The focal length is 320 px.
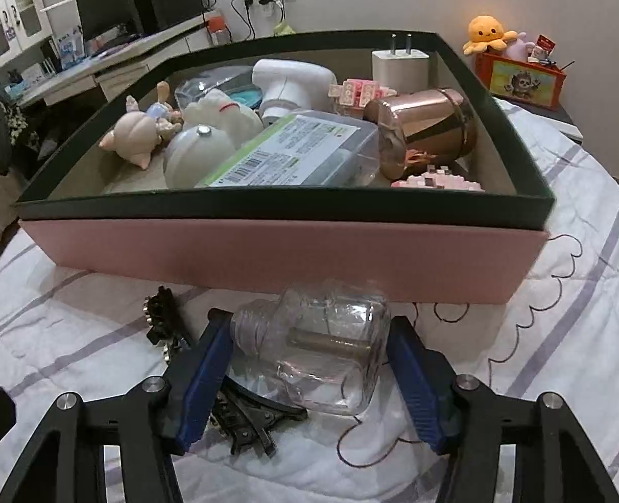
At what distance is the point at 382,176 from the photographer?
0.160 meters

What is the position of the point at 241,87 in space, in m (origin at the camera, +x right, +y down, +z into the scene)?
(-0.049, -0.117, 0.200)

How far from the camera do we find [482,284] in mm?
109

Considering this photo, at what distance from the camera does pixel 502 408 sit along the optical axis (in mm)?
66

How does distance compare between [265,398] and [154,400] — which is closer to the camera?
[154,400]

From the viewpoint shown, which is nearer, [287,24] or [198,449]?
[198,449]

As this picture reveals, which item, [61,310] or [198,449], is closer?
[198,449]

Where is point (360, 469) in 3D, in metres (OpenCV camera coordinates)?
(0.018, 0.075, 0.089)

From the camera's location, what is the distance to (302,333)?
0.357 feet

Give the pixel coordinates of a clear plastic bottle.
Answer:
[314,349]

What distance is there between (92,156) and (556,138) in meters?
0.375

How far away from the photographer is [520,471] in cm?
5.4

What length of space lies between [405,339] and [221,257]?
0.076 meters

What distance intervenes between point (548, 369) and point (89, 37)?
2.061 m

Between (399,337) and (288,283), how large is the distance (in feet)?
0.166

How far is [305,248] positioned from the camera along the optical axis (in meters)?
0.109

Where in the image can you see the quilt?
[595,303]

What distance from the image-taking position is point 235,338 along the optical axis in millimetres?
116

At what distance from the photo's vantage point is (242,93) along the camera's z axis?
0.196 m

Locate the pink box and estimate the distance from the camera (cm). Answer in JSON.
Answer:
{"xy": [283, 257], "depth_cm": 11.5}
